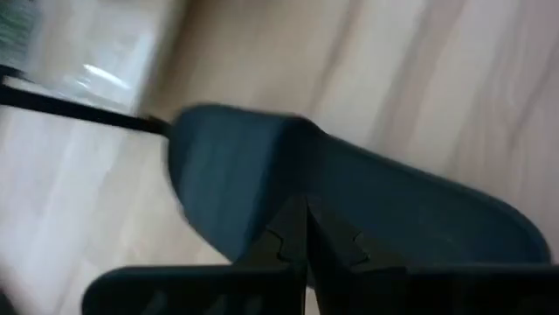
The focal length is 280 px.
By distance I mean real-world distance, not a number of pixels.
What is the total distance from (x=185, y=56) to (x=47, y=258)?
0.945 ft

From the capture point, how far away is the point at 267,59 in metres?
0.222

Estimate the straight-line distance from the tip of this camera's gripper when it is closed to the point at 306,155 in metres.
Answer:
0.059

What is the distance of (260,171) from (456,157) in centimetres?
11.0

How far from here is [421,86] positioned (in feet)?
0.559

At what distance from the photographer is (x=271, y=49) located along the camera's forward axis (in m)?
0.222

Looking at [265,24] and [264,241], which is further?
[265,24]

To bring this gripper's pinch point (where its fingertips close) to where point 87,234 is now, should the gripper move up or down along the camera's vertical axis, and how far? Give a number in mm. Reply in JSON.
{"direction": "down", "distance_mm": 60}

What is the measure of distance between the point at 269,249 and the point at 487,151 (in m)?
0.146

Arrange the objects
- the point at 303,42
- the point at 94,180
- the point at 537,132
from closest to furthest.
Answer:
the point at 537,132
the point at 303,42
the point at 94,180

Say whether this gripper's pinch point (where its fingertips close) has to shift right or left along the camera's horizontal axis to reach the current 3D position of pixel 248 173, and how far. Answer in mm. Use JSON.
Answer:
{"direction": "left", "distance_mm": 28}

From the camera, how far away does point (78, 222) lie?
12.20 inches

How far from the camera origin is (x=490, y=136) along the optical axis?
15.2 cm

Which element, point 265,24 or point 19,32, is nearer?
point 265,24

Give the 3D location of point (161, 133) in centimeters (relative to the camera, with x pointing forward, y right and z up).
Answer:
(25.1, -10.7, 2.4)

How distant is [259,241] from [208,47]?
0.742 ft

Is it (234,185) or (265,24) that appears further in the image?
(265,24)

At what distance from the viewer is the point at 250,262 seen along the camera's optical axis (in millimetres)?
58

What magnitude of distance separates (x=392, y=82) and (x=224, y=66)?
137 millimetres

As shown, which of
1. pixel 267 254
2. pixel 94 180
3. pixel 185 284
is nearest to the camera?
pixel 185 284

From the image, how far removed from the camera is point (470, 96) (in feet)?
0.520

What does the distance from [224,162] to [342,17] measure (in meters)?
0.131

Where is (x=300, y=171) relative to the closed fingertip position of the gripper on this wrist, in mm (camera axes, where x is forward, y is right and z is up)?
(53, 1, 13)

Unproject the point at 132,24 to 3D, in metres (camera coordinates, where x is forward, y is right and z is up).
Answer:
(0.245, -0.131, 0.118)

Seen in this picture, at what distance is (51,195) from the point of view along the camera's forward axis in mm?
341

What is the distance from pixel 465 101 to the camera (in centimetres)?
15.9

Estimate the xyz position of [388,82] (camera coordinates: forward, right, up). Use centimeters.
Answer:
(17.9, 6.8, 4.9)
